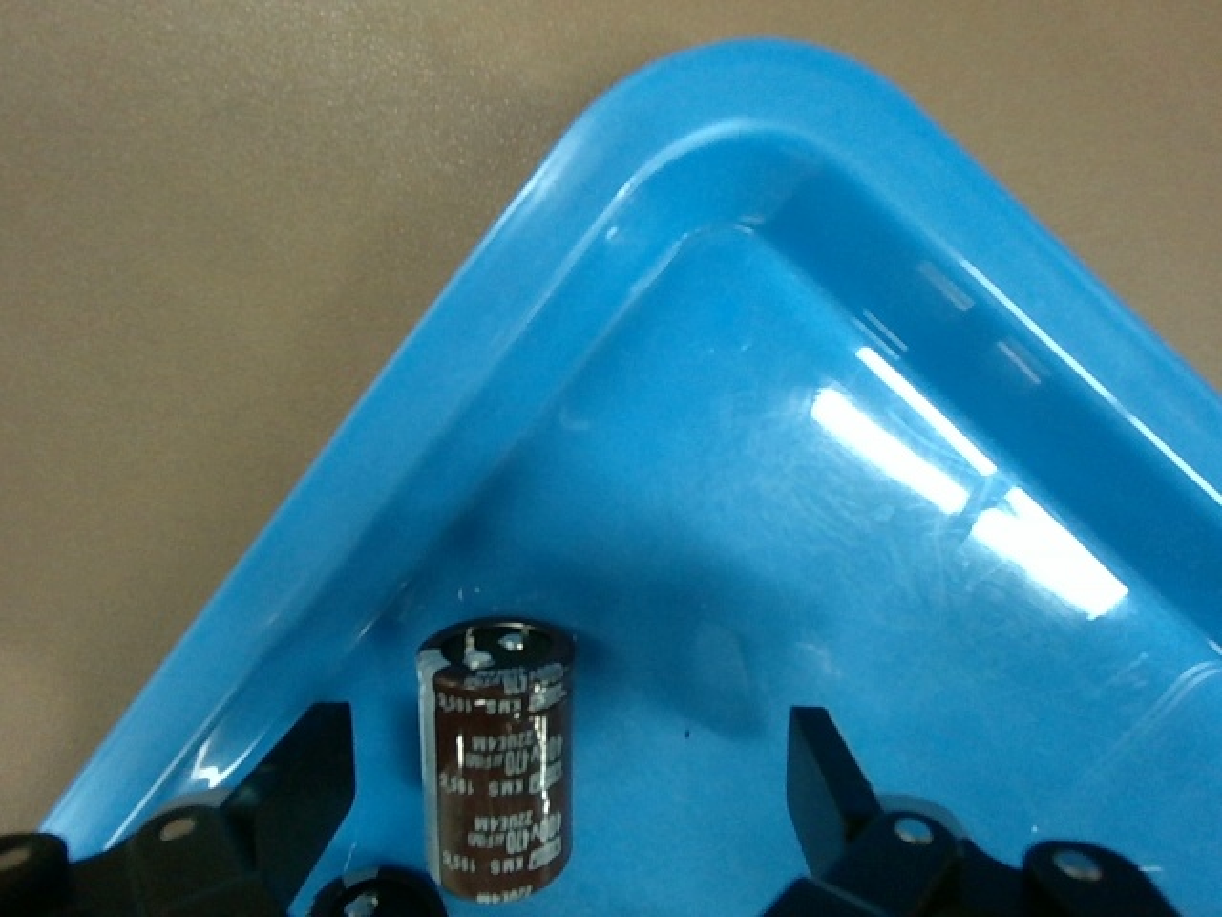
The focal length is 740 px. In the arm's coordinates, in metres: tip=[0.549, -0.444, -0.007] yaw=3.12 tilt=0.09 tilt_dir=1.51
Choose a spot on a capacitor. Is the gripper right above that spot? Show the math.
Capacitor: pixel (493, 673)
Where the gripper would land: (570, 746)
Error right in the picture ≈ -0.012 m
Error up in the picture ≈ 0.031 m
Picture right, in the arm's axes = (cos(yaw), sin(yaw)) = (cos(3.12), sin(3.12)) = (-1.000, 0.022)
Picture up, in the arm's axes = (-sin(yaw), cos(yaw)) = (-0.022, -1.000)
Move = error right * picture right + error up * picture up = -0.012 * (-1.000, 0.022) + 0.031 * (-0.022, -1.000) = (0.011, -0.031) m
Goal = tip + move = (0.549, -0.444) + (0.011, -0.031) = (0.560, -0.475) m
Length of the move = sqrt(0.011^2 + (-0.031)^2) = 0.033 m
Lined up (within 0.02 m)? 0.033 >= 0.02, so no
